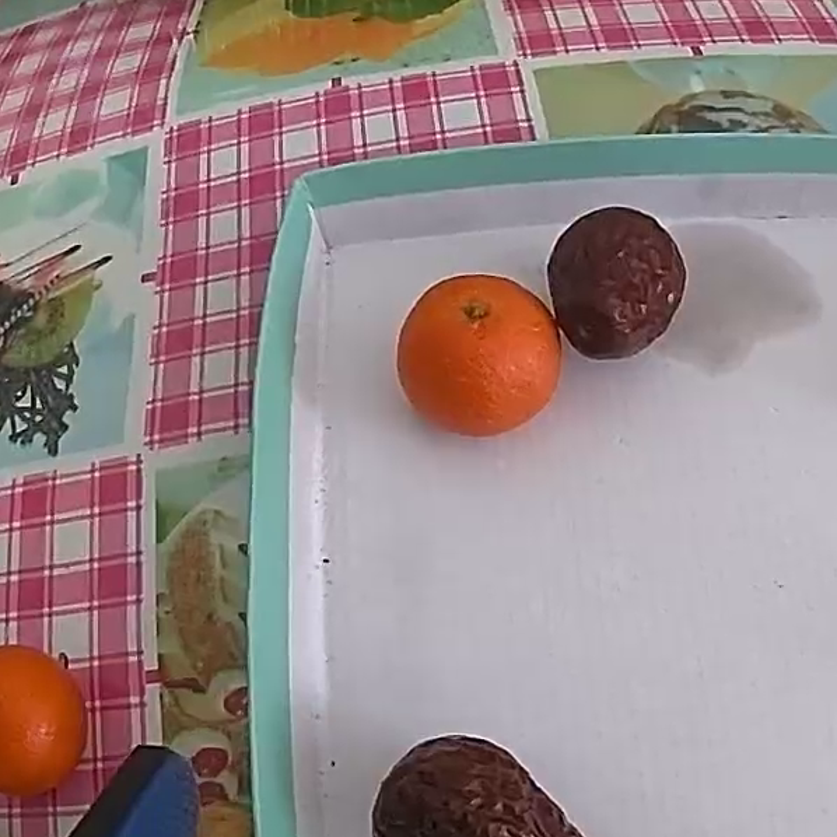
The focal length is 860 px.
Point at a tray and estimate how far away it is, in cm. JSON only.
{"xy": [757, 552], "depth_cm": 19.6}
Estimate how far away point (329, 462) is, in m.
0.21
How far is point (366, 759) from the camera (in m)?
0.18
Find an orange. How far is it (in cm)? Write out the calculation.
Pixel: (477, 343)
Endpoints: (396, 355), (560, 355)
Size in the image = 560 - 396 = 164 px
True size ≈ 3.7 cm
Depth = focal length × true size / size in the image = 860 × 3.7 / 164 = 19.4 cm
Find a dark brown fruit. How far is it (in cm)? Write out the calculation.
Pixel: (617, 268)
Endpoints: (549, 283), (685, 283)
Size in the image = 685 - 549 = 136 px
True size ≈ 3.2 cm
Depth = focal length × true size / size in the image = 860 × 3.2 / 136 = 20.2 cm
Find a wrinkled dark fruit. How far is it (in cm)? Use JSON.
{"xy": [462, 818], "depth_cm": 14.8}
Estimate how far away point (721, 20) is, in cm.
25.9
